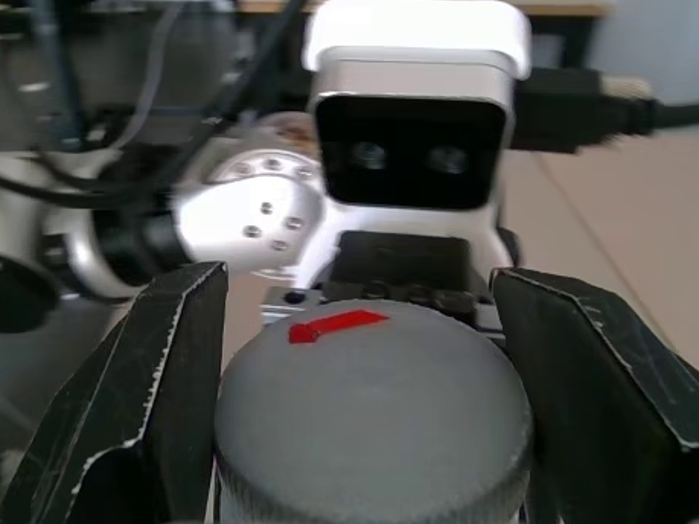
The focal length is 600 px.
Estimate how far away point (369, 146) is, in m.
0.14
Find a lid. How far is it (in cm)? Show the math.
Position in the image: (369, 433)
Edges: (215, 435), (532, 435)
Apparent size = 532 − 215 = 317 px
Real size ≈ 4.3 cm
Depth = focal length × real size / apparent size = 600 × 4.3 / 317 = 8.1 cm
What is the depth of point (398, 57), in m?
0.13
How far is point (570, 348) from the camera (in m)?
0.08
